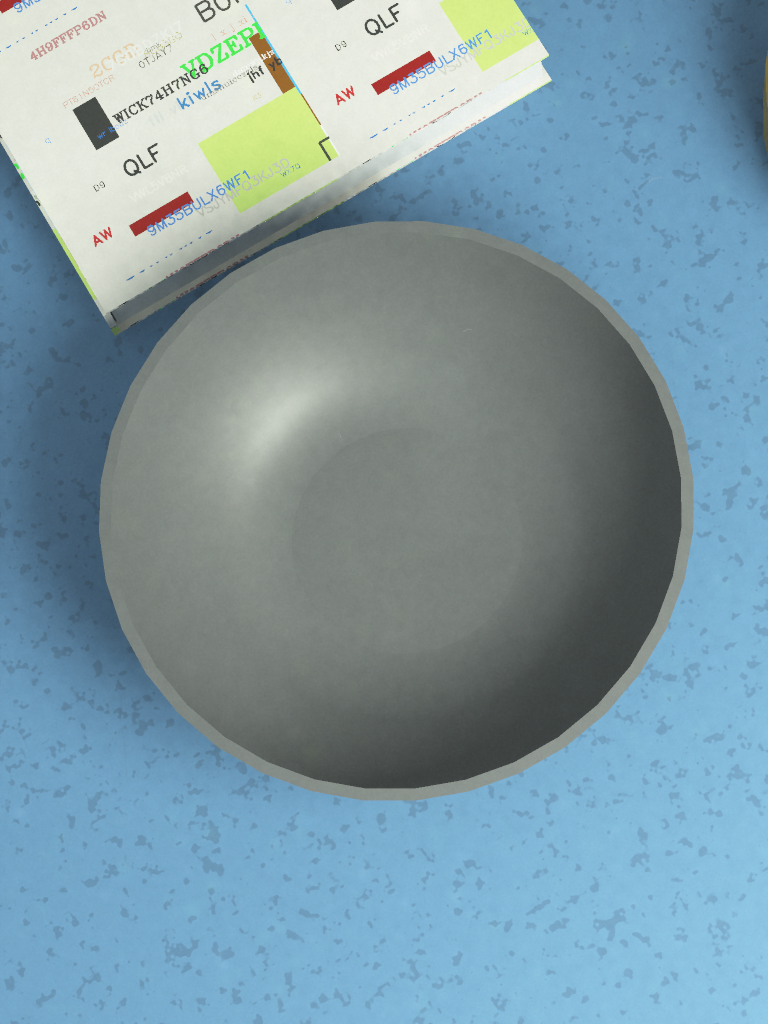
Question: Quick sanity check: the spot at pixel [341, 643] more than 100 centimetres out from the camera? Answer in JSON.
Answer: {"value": false}

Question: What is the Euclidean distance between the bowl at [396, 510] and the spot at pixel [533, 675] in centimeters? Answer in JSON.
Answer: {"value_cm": 5.9}

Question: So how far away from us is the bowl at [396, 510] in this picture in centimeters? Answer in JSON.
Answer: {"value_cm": 84.2}

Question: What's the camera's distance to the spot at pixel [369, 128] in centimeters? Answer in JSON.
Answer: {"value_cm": 85.2}

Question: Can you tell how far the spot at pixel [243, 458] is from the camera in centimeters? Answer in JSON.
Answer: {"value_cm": 84.3}

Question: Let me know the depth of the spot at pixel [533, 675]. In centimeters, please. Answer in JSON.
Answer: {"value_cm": 82.1}

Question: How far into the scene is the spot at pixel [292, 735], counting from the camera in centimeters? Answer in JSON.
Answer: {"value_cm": 81.2}

